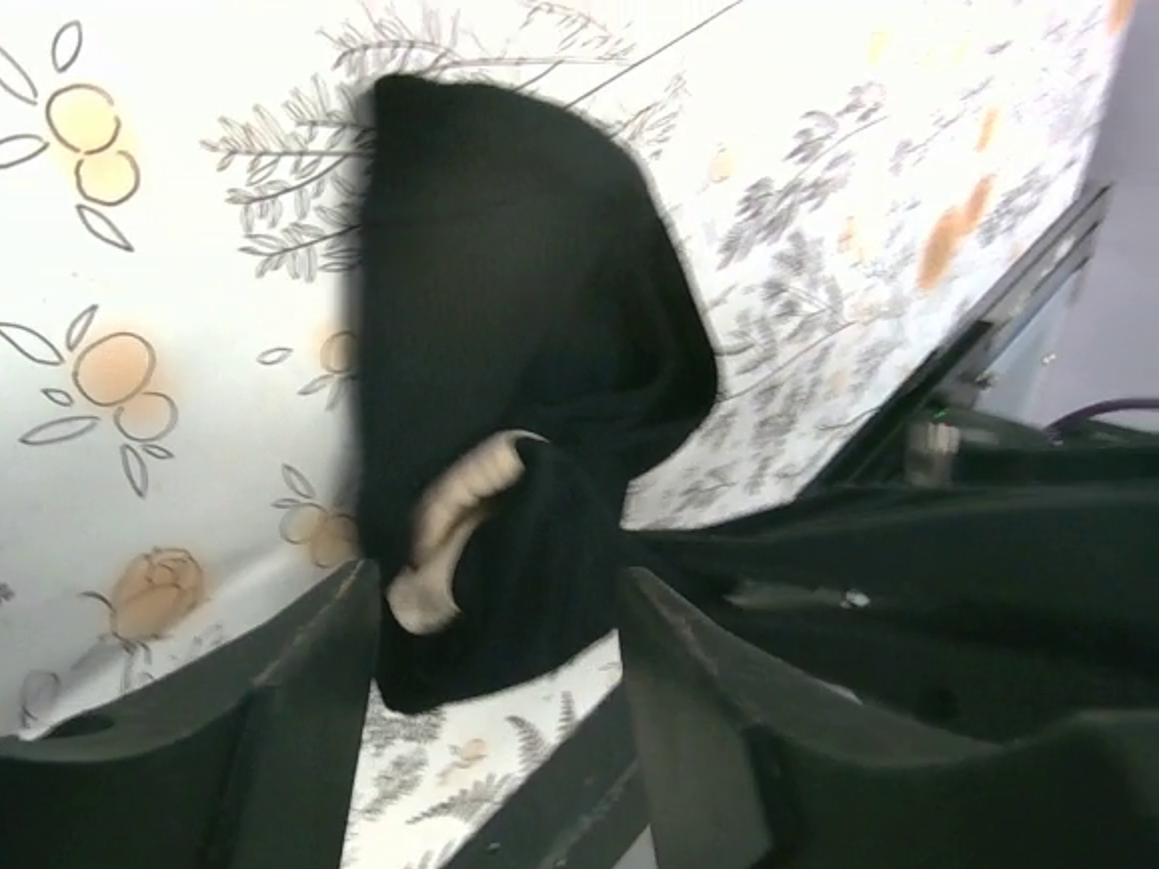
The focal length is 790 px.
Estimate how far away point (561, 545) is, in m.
0.16
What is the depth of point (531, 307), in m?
0.17
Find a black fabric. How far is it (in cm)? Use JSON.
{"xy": [525, 299], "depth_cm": 16.3}
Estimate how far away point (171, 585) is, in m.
0.15
